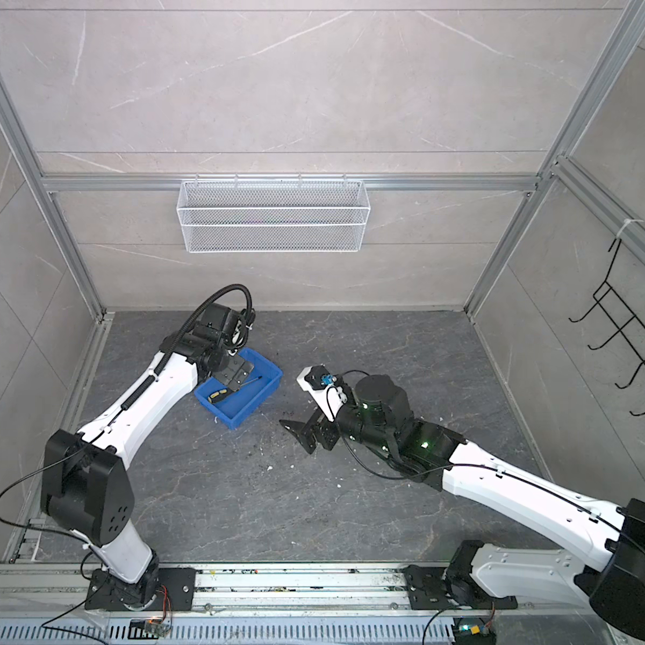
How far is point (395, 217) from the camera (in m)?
1.032
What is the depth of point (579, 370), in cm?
87.0
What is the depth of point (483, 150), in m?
0.904
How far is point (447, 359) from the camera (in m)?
1.119
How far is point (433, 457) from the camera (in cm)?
53.6
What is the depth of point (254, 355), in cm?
105.6
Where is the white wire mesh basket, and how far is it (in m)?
(210, 222), 0.959 m
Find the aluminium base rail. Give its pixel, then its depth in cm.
(250, 604), 74.0 cm
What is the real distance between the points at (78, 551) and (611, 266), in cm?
120.0
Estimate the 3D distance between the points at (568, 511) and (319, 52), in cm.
83.9
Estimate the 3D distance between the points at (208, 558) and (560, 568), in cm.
59.0
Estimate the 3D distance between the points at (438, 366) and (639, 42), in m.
0.761
